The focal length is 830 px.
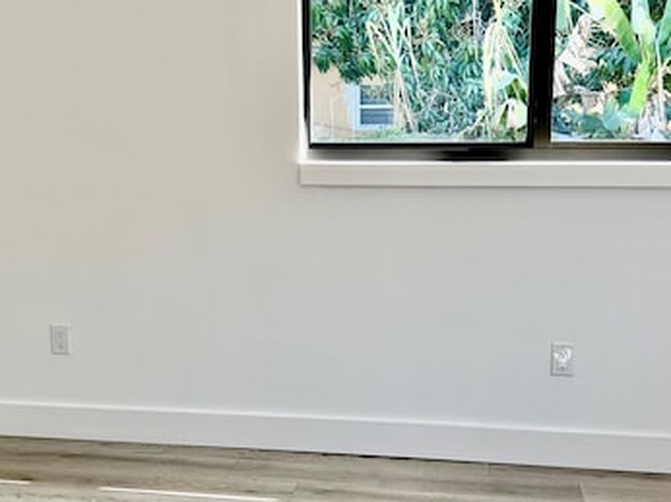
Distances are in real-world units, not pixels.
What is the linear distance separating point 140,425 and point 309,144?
131cm

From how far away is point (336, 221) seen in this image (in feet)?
10.2

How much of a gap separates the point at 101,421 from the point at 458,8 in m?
2.12

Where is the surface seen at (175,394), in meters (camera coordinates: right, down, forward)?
(-0.64, 0.57, 3.29)

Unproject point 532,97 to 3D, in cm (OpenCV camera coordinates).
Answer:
(71, -55, 304)

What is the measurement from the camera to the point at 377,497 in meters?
2.82

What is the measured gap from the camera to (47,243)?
3.29 m

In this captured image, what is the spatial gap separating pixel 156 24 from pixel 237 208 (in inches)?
29.0

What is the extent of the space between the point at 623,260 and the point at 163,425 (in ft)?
6.13

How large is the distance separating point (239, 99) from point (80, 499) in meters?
1.53

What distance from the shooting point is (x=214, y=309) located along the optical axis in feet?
10.6

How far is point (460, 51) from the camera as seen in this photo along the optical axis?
3.09 m

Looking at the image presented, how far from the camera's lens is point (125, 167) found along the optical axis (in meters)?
3.19

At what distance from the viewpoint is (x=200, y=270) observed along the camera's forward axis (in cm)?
320

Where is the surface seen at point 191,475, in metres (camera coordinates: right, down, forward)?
(-0.53, 0.82, 2.98)

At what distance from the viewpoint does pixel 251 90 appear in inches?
122

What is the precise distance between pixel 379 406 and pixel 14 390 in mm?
1514

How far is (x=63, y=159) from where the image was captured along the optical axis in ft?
10.6
